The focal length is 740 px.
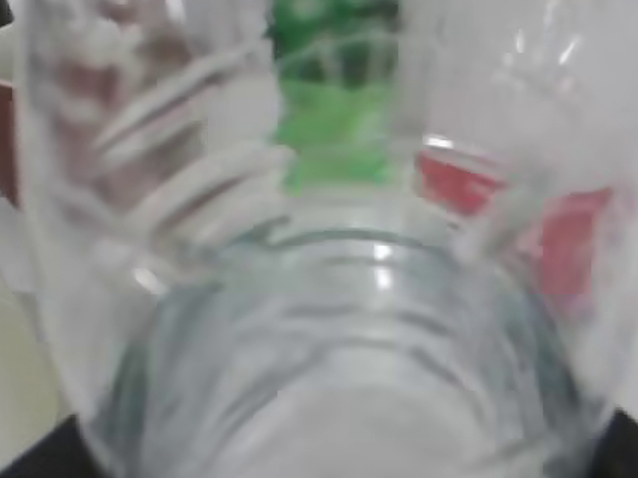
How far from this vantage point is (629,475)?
0.08 meters

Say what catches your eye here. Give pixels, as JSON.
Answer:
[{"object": "cestbon", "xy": [350, 362]}]

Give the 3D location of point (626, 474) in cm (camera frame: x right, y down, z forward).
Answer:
(3.3, 2.5, 7.8)

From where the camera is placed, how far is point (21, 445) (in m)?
0.27

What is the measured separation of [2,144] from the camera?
362 millimetres

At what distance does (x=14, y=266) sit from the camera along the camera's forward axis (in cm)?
36.3

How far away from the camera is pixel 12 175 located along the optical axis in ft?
1.22

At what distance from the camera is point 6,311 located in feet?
0.86

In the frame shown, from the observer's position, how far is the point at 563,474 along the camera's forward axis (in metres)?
0.09

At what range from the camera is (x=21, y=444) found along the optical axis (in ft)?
0.88
